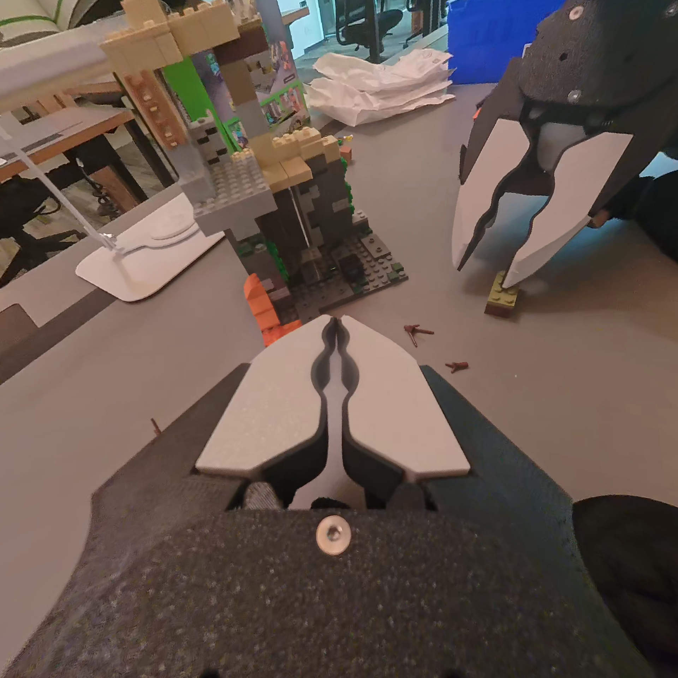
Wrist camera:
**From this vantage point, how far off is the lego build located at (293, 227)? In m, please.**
0.257 meters.

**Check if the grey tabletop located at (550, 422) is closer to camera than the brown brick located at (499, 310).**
Yes.

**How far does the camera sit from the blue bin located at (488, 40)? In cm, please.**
43.7 centimeters.

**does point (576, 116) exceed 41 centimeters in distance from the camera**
No.

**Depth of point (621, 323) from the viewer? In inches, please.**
7.0 inches.

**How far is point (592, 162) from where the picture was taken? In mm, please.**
156 millimeters.

